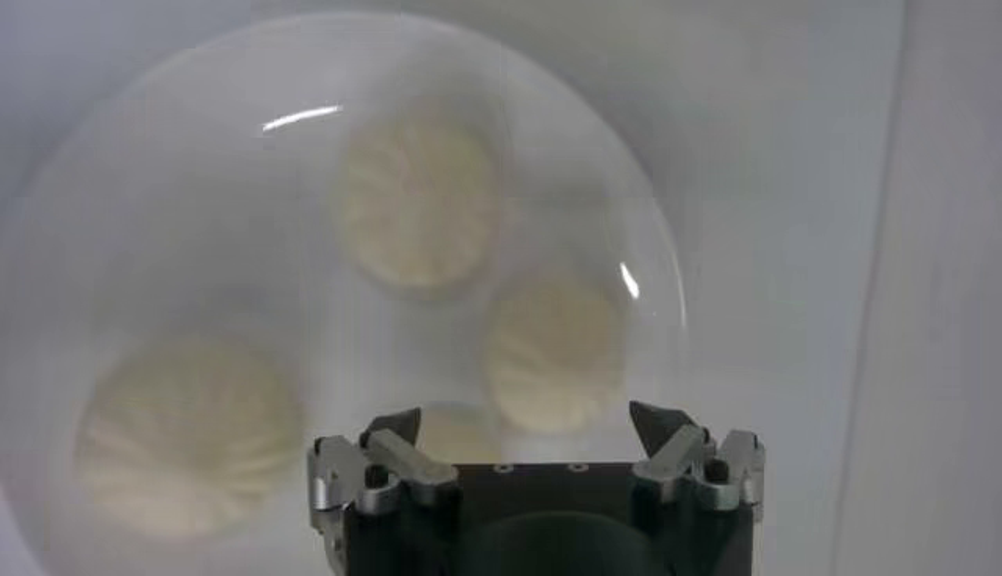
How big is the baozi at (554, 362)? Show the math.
Physical size ≈ 8.6 cm
Edges: (554, 274), (554, 431)
Size in the image = 431 − 274 = 157 px
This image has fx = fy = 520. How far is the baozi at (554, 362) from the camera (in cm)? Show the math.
Depth = focal length × physical size / size in the image = 520 × 8.6 / 157 = 28.5 cm
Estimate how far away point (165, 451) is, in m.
0.225
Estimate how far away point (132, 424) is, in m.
0.220
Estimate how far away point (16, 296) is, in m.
0.200
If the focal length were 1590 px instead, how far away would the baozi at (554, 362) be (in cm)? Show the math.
Depth = focal length × physical size / size in the image = 1590 × 8.6 / 157 = 87.1 cm
